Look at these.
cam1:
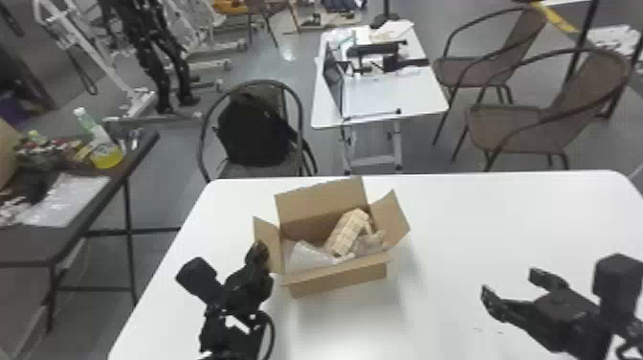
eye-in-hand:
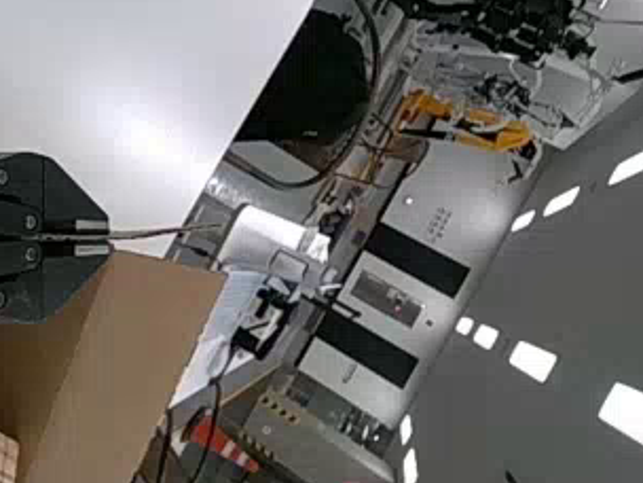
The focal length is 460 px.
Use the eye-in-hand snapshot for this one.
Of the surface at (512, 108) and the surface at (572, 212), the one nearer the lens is the surface at (512, 108).
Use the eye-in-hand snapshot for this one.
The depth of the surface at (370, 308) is 9.9 m.
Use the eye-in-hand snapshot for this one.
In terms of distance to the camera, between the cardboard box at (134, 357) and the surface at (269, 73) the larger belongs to the surface at (269, 73).
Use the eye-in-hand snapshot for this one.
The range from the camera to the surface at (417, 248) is 9.8 m.
